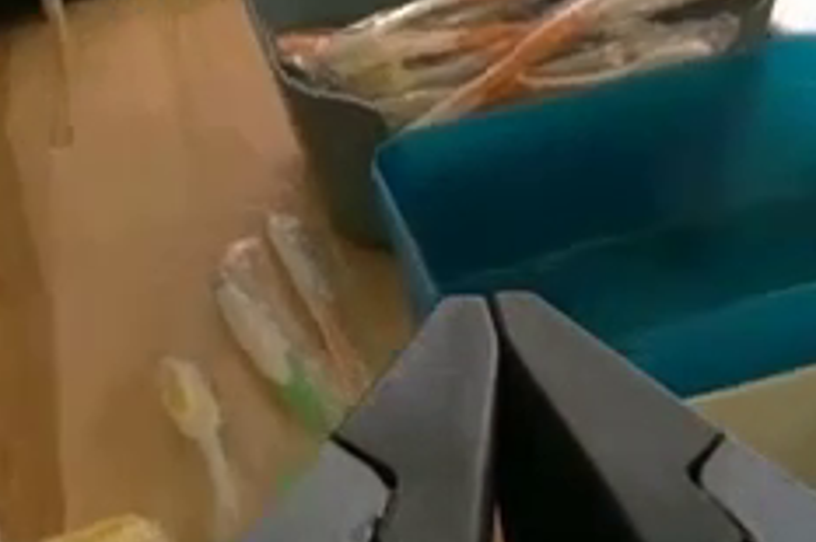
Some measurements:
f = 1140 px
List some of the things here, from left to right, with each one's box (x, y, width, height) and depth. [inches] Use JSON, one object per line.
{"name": "wrapped toothbrush", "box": [214, 238, 129, 203], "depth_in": 16.1}
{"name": "wrapped toothbrush", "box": [266, 213, 102, 186], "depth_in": 17.3}

